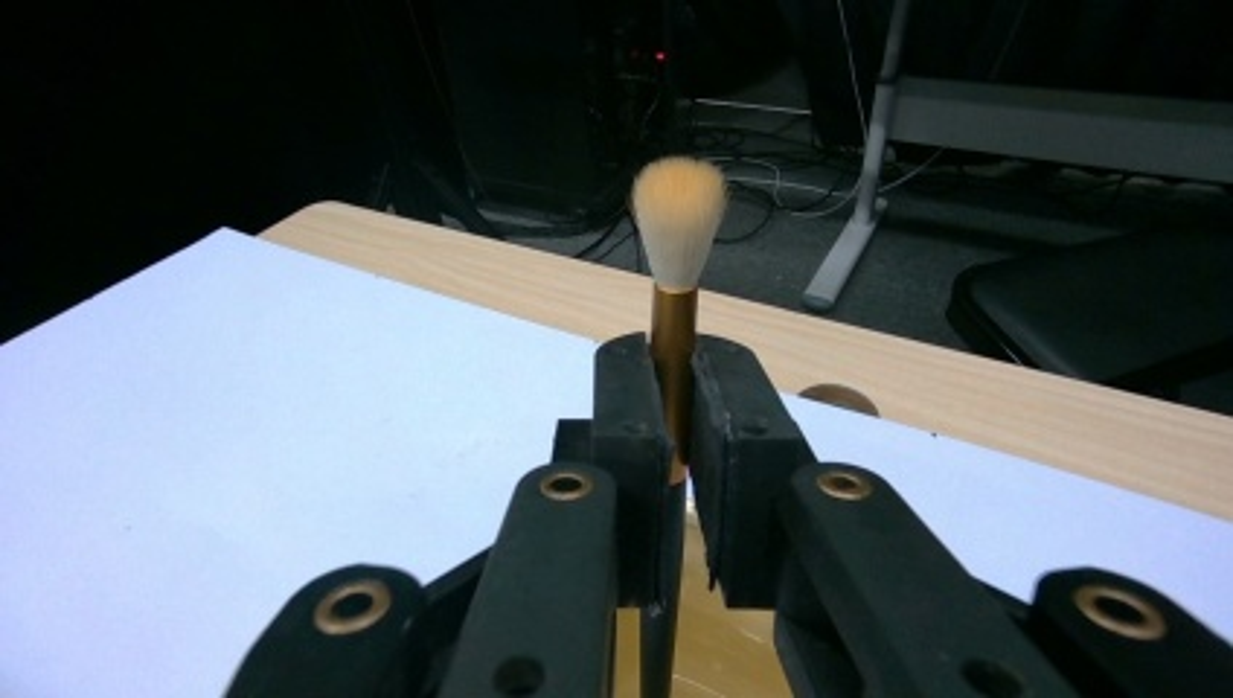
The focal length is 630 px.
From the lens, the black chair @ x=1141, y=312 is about 0.689 m away.
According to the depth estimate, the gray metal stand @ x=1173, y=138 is 1.259 m from the camera.
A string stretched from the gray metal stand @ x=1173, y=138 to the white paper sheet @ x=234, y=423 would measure 1.676 m.
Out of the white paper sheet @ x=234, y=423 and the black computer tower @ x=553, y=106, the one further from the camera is the black computer tower.
